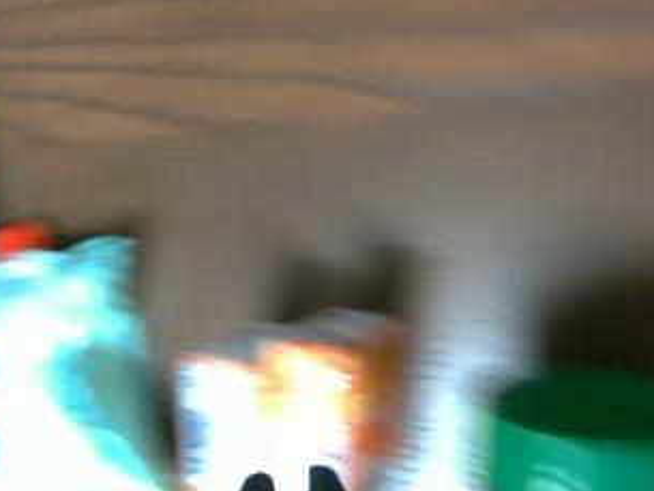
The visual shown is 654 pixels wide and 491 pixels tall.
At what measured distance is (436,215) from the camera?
0.241m

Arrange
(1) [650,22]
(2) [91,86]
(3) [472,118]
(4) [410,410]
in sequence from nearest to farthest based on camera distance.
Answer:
(1) [650,22], (3) [472,118], (4) [410,410], (2) [91,86]

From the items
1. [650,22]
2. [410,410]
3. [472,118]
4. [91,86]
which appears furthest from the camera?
[91,86]

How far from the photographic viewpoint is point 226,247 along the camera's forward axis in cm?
27.6

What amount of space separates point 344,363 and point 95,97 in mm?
163

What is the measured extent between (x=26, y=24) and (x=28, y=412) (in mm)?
180

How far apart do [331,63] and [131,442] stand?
0.189 metres

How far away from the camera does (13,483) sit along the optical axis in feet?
1.096

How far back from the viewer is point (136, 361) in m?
0.302

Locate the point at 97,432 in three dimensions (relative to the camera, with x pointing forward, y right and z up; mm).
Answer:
(315, -107, -87)

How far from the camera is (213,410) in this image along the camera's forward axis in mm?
227

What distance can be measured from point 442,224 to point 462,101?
0.133ft

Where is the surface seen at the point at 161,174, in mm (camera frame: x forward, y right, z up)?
(283, -68, 29)

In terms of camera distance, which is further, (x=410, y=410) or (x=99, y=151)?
(x=99, y=151)

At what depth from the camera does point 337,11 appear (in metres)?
0.244

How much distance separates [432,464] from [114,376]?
146mm

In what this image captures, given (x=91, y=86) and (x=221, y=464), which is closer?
(x=221, y=464)

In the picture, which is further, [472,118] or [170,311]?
[170,311]

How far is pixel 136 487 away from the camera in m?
0.313

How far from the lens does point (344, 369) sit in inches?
8.27

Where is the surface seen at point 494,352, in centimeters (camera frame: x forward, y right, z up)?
(24.0, 5.6, -3.7)

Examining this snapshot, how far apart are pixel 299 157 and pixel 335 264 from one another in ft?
0.137

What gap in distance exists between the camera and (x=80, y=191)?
30.0cm
